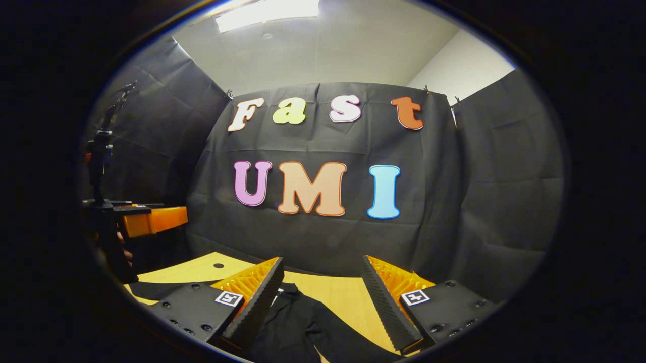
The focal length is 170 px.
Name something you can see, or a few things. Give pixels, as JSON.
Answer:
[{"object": "sleeve", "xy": [323, 333]}]

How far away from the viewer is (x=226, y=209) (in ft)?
3.178

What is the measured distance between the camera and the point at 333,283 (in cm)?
64.5

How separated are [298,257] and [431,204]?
0.798 meters

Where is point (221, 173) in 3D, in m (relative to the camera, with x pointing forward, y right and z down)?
(1.014, -0.689, -0.191)

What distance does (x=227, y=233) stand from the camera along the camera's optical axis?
94.7cm

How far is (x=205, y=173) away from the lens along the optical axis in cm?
101.6

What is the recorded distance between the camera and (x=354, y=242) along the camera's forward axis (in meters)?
0.807

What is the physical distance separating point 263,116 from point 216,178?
23.77 inches

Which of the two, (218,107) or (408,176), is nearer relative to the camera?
(408,176)

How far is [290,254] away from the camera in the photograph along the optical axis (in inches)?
33.97

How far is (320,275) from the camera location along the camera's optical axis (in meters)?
0.819

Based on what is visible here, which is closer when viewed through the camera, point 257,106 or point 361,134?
point 361,134

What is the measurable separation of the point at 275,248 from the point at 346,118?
98.0 cm

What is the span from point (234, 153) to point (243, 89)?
1.193 meters

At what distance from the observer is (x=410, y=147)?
32.16 inches

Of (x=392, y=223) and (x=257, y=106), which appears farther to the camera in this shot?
(x=257, y=106)

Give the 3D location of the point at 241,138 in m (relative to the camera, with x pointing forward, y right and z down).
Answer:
(1.027, -0.559, -0.476)
